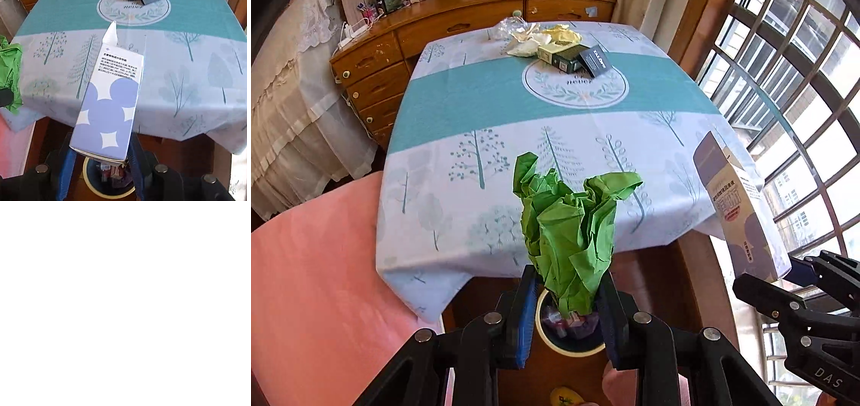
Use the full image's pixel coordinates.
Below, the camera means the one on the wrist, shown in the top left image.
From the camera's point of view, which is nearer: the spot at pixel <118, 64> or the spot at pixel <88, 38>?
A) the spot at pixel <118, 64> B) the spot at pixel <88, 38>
A

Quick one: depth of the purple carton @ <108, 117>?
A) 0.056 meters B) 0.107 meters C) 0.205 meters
B

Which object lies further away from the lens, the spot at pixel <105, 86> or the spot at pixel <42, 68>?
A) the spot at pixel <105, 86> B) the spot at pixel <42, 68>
B

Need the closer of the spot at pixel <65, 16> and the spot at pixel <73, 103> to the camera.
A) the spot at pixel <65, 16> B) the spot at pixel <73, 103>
B

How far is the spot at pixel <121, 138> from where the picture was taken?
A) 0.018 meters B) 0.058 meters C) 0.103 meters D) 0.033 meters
C

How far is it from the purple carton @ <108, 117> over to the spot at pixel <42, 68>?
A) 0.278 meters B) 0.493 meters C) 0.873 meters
A

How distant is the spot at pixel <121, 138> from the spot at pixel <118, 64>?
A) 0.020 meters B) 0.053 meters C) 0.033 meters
B

